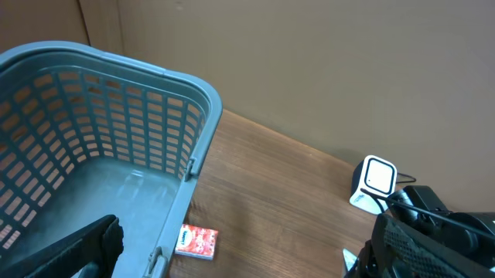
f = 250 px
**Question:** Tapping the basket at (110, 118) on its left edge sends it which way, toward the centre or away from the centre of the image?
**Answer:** Toward the centre.

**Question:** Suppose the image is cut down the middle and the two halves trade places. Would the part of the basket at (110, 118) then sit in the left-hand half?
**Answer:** No.

